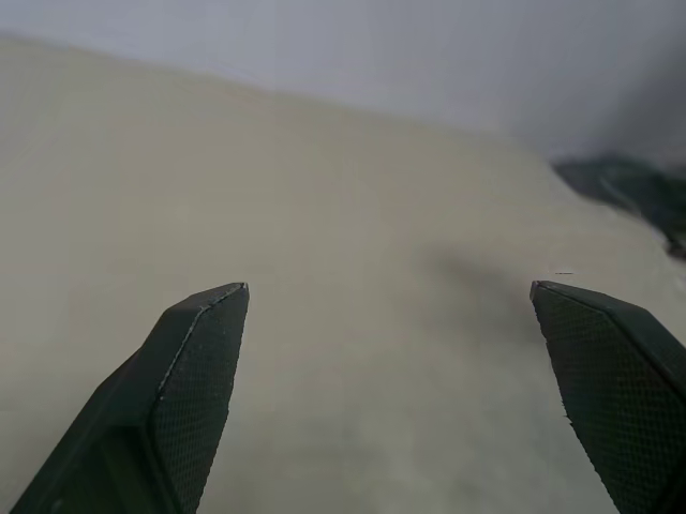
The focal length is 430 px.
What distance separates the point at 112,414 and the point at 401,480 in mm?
153

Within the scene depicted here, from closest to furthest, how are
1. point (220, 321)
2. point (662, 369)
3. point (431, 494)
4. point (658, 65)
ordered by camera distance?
point (662, 369), point (220, 321), point (431, 494), point (658, 65)

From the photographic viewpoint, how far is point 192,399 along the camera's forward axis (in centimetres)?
7.0

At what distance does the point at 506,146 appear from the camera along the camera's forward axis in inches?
31.83

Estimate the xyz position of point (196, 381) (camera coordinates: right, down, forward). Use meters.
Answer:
(-0.025, 0.021, 0.072)

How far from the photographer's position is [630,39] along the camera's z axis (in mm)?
811

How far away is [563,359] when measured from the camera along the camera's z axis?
90 mm

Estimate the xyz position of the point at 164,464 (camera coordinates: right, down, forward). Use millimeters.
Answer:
(-26, 30, 61)

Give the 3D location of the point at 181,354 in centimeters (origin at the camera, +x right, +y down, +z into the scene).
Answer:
(-2.6, 1.5, 6.7)

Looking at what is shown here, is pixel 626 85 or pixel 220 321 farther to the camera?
pixel 626 85

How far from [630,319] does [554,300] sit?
21mm

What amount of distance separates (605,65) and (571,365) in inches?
37.83

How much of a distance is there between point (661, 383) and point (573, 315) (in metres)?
0.03

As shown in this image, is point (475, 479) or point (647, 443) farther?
point (475, 479)

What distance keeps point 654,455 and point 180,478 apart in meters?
0.07

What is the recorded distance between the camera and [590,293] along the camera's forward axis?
90 mm

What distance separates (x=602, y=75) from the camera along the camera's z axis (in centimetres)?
82.8

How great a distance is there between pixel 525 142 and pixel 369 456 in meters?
0.82

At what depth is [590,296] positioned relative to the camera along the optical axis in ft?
0.29

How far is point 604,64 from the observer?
82.0 cm

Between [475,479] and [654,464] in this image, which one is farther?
[475,479]

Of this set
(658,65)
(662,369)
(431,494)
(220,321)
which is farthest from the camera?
(658,65)

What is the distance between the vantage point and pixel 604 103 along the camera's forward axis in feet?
2.80
